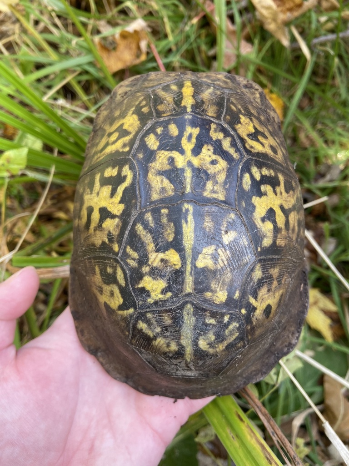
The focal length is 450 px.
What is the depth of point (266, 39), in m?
0.29
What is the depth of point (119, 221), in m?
0.18
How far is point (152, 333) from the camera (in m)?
0.18
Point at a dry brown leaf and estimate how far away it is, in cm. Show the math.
Pixel: (320, 313)
Edges: (314, 288), (327, 341)
Span in pixels = √((327 − 314)² + (341 − 288)²) = 55 px
Physical span ≈ 3.2 cm
Distance from the camera = focal length × physical span ÷ span in pixels = 450 × 3.2 ÷ 55 = 26.2 cm
